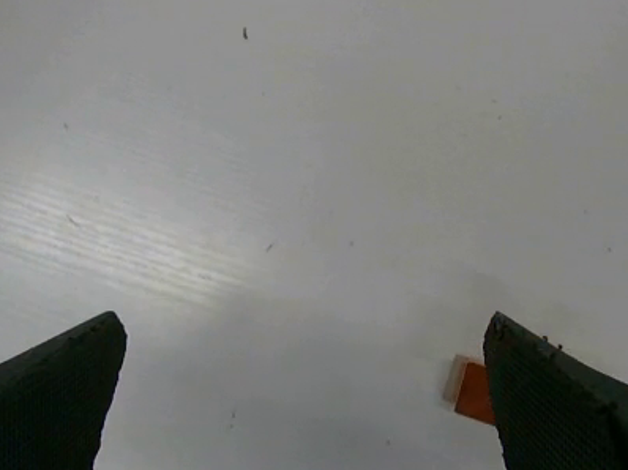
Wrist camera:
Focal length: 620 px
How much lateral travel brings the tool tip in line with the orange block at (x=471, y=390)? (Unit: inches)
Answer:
The left/right displacement of the orange block at (x=471, y=390) relative to the tool tip is 3.4 inches to the right.
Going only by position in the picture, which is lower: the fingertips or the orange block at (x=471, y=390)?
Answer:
In the picture, the orange block at (x=471, y=390) appears lower than the fingertips.
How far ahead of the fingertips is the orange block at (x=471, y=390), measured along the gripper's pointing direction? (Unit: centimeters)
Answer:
The forward offset of the orange block at (x=471, y=390) from the gripper's fingertips along the tool axis is 7.7 centimeters.
